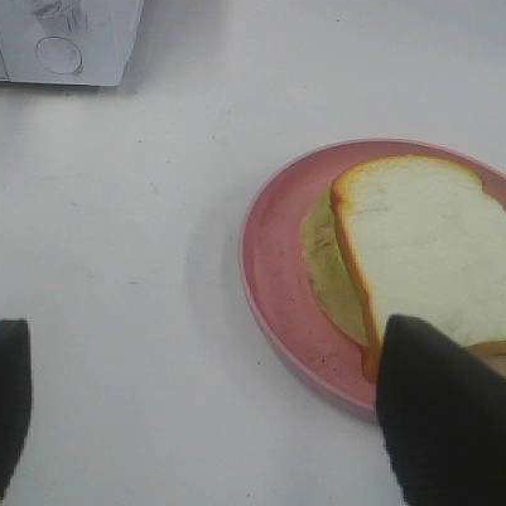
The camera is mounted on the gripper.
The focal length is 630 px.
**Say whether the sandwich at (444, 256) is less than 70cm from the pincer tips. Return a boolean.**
true

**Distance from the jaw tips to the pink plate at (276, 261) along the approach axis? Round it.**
27cm

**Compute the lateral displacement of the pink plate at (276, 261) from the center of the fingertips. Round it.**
right 5cm

